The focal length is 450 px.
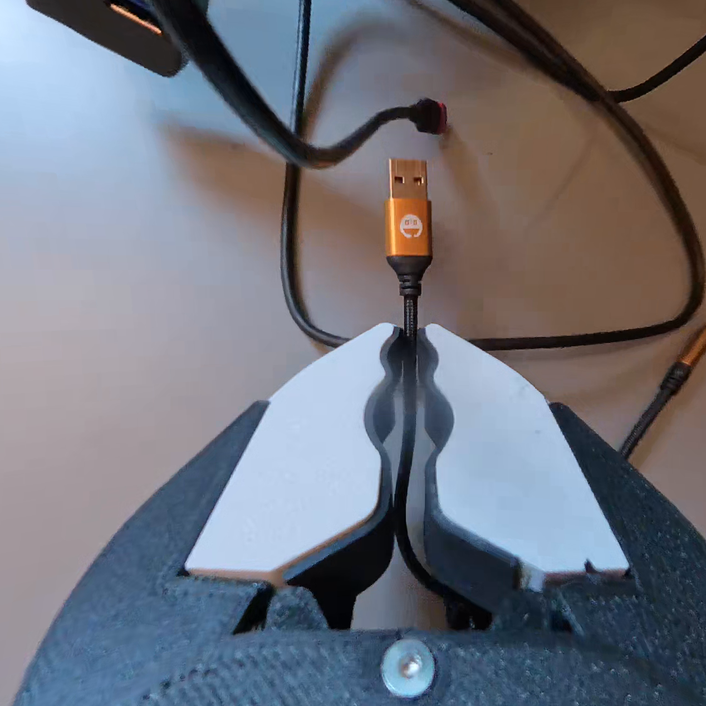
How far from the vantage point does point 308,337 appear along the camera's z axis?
6.65 inches

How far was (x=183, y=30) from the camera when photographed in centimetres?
7.0

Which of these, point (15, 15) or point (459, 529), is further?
point (15, 15)

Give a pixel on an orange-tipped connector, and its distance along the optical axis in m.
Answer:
(698, 344), 0.174 m

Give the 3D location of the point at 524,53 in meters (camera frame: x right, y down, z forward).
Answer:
(0.074, -0.127, 0.184)

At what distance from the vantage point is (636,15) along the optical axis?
190 millimetres

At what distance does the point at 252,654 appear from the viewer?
0.052 metres

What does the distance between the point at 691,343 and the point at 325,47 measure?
0.639 ft

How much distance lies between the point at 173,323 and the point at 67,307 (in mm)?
33

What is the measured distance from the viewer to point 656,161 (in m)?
0.177

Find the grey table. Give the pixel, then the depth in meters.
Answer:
(50, 290), 0.164 meters

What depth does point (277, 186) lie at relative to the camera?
0.172 metres

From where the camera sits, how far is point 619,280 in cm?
17.9

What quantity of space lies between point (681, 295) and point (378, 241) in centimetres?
13.6

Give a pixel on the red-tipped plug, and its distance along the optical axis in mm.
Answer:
(434, 111), 171 mm

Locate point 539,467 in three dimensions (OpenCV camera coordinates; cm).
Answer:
(3.4, 2.0, 7.6)

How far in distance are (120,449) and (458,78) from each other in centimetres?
18.9

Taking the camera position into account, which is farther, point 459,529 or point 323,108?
point 323,108

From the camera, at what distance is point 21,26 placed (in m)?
0.169
